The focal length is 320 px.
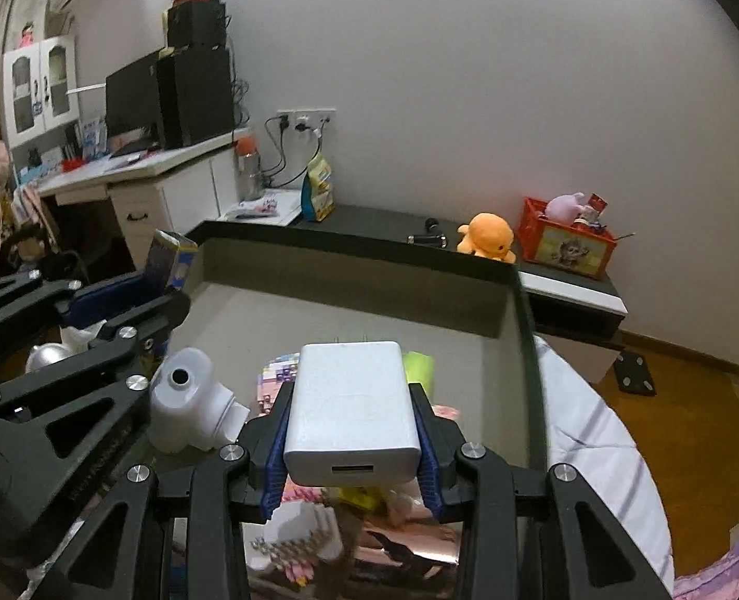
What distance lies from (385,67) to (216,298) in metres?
1.04

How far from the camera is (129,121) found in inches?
39.51

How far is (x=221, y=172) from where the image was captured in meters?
1.03

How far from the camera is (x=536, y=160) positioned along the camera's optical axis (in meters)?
0.96

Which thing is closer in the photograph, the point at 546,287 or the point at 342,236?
the point at 342,236

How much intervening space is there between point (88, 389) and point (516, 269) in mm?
256

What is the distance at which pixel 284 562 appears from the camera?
0.10 m

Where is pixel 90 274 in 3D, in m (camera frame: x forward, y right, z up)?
(1.384, -1.665, 0.176)

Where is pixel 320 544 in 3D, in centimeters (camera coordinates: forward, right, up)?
(10.3, -1.9, -10.0)

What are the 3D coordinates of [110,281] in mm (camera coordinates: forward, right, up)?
(114, -120, 10)

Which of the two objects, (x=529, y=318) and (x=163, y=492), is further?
(x=529, y=318)

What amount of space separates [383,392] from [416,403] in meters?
0.01

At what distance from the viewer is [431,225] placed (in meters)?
1.06

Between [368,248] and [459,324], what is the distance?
9.4 centimetres

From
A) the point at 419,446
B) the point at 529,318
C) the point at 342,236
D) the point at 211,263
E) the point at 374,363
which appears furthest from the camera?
the point at 211,263

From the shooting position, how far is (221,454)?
70 mm

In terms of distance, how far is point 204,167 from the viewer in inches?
36.55

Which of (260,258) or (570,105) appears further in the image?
(570,105)

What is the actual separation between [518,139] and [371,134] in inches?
20.92

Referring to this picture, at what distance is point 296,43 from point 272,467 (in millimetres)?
1301

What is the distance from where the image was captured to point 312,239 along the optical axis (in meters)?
0.26

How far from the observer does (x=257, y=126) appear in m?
1.11

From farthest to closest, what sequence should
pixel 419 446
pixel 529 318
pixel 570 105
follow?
pixel 570 105, pixel 529 318, pixel 419 446
